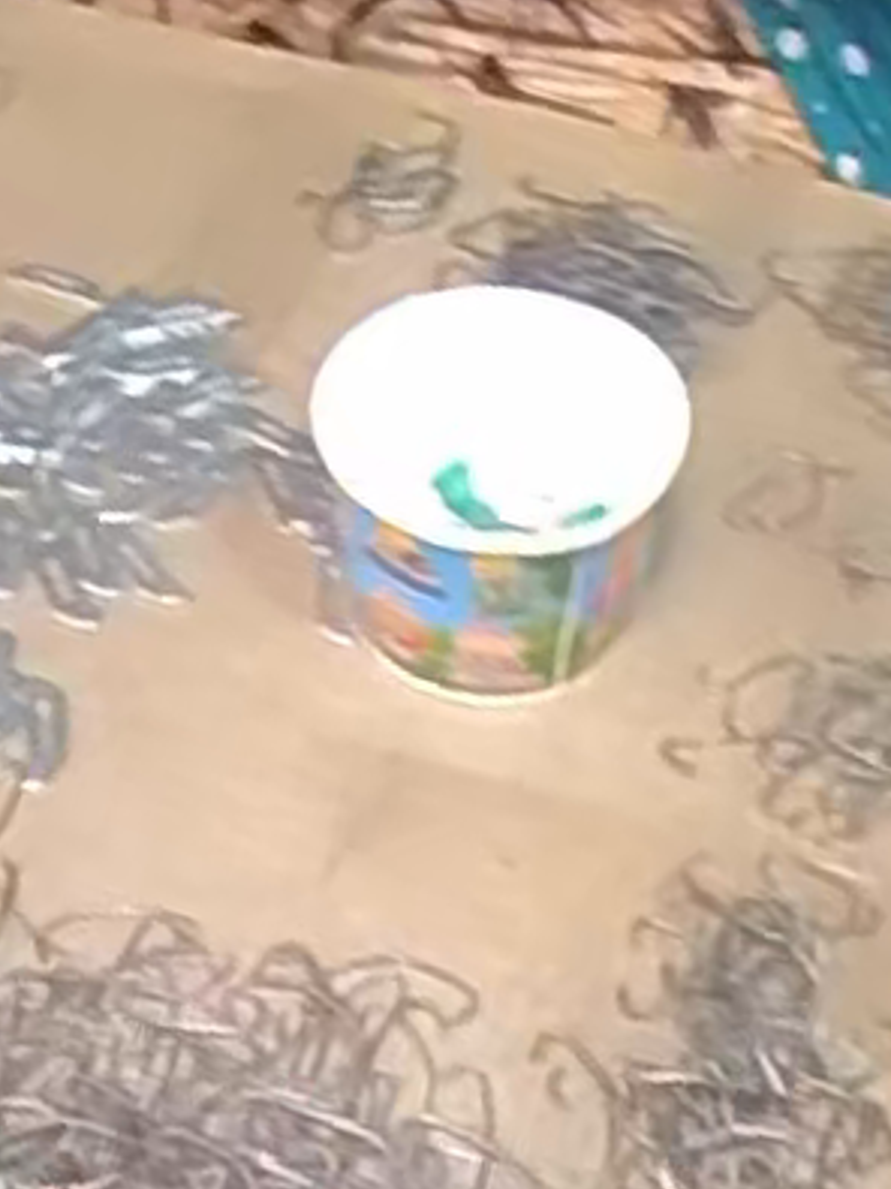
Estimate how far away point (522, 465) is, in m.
0.532
